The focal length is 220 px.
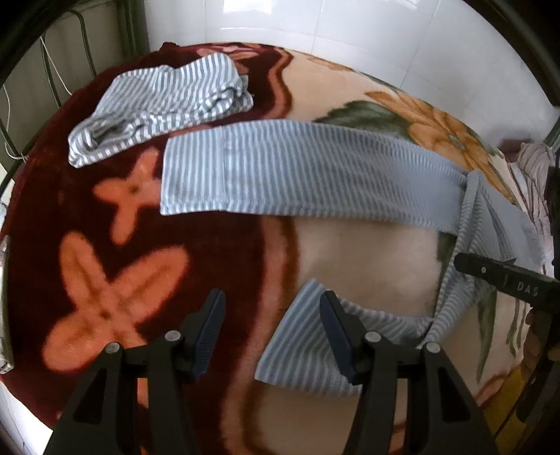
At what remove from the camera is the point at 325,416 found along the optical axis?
0.405ft

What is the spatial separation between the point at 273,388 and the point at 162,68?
0.444m

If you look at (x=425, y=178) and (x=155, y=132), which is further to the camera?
(x=425, y=178)

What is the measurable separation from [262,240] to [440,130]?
1.650 ft

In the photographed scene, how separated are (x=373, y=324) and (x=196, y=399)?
0.483 ft

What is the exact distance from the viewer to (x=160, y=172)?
18.3 cm

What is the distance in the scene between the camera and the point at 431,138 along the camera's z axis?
296 millimetres

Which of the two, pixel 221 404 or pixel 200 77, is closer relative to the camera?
pixel 221 404

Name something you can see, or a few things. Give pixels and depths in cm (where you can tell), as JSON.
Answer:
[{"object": "flowered blanket", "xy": [350, 252], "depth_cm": 17.6}, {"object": "white tiled wall", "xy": [350, 35]}]

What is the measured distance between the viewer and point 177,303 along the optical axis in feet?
0.480

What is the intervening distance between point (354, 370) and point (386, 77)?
796 millimetres

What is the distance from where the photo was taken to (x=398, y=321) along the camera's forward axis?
0.479 feet

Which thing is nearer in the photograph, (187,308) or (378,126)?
(187,308)

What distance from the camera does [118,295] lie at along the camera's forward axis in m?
0.138

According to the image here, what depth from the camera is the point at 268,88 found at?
28.8cm

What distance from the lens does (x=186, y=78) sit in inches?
9.68

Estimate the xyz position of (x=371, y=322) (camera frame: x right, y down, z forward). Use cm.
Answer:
(7.8, 6.5, 14.5)

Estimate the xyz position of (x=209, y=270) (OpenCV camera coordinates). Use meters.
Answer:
(-0.047, 0.024, 0.159)
